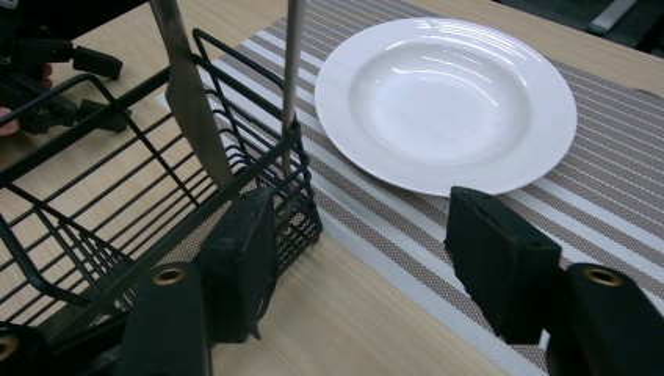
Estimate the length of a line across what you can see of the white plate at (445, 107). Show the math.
Actual size ≈ 20.4 cm
Edge pixels: (317, 108), (575, 108)
Apparent size = 575 − 317 = 258 px
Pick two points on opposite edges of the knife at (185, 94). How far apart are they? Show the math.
Actual size ≈ 1.8 cm
Edge pixels: (166, 100), (202, 89)
Apparent size = √((202 − 166)² + (100 − 89)²) = 38 px
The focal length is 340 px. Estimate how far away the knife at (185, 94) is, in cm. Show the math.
Depth = focal length × actual size ÷ apparent size = 340 × 1.8 ÷ 38 = 16.1 cm
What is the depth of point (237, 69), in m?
0.363
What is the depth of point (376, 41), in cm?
32.8
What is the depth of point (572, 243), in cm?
24.3
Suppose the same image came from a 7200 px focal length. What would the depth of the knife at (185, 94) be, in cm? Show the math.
Depth = focal length × actual size ÷ apparent size = 7200 × 1.8 ÷ 38 = 341.1 cm
